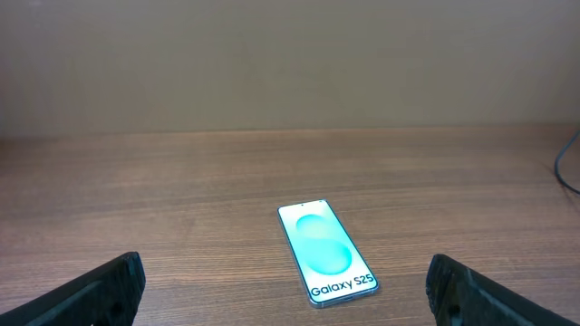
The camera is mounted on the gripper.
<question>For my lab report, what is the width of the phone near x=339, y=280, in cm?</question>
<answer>about 6.8 cm</answer>
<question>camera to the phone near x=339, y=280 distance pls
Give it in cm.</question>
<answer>about 28.5 cm</answer>
